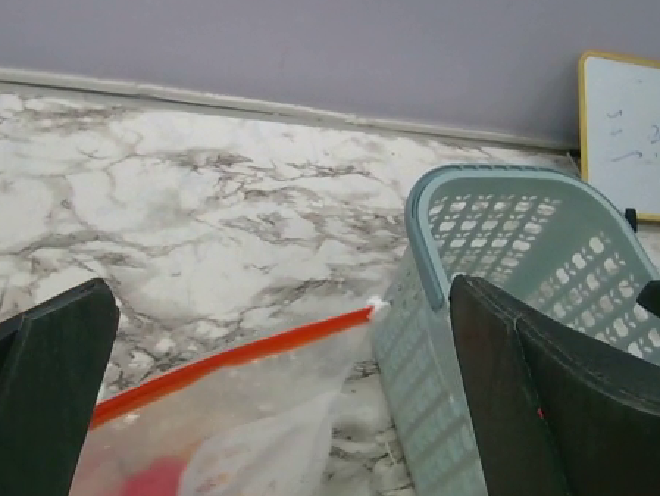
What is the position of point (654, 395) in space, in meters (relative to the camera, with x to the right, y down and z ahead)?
(0.042, 0.019, 0.076)

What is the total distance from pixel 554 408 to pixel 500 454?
31mm

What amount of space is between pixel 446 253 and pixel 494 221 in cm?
5.1

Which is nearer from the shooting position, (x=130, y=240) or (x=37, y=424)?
(x=37, y=424)

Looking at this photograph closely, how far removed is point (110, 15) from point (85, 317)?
571 millimetres

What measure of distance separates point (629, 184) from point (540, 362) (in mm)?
729

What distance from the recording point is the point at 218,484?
42.0 cm

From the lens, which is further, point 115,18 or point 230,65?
point 230,65

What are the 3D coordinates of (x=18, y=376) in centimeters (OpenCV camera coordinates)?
(-5.3, 2.2, 9.7)

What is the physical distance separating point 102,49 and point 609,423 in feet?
2.21

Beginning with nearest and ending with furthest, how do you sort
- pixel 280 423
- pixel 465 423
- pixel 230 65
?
1. pixel 465 423
2. pixel 280 423
3. pixel 230 65

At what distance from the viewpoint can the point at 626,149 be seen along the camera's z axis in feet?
2.42

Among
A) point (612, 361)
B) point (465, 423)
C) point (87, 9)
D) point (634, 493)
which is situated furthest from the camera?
point (87, 9)

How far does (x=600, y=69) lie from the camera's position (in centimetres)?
73.4

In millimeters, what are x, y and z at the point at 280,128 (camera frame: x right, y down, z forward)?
(-61, -144, 689)

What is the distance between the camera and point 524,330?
10.7cm

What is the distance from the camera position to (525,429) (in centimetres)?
10.5

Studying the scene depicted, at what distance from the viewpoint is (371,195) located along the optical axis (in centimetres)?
66.2

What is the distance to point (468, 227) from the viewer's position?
50.0 centimetres

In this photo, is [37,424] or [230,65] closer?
[37,424]

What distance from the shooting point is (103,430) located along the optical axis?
0.41 m

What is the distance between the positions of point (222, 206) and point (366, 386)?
0.23 meters

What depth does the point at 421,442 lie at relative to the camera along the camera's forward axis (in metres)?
0.44
